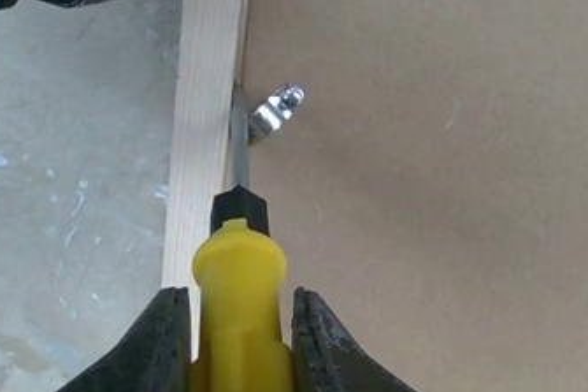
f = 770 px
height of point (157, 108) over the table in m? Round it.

Approximately 0.00m.

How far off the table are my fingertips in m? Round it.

Approximately 0.08m.

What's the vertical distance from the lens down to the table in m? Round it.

Approximately 0.22m.

